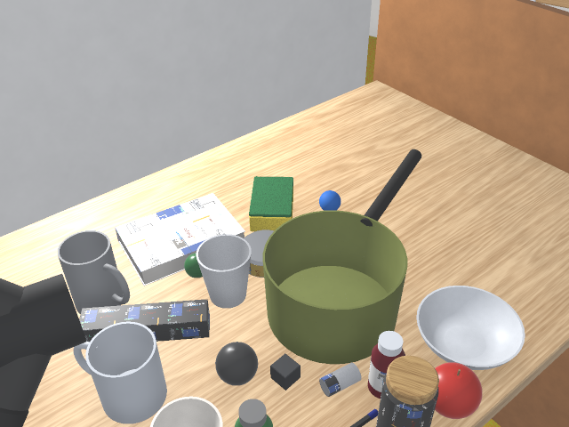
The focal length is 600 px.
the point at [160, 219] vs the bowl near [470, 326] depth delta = 15.7 centimeters
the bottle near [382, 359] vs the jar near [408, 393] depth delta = 10.5 centimeters
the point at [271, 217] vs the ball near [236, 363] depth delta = 25.5 centimeters
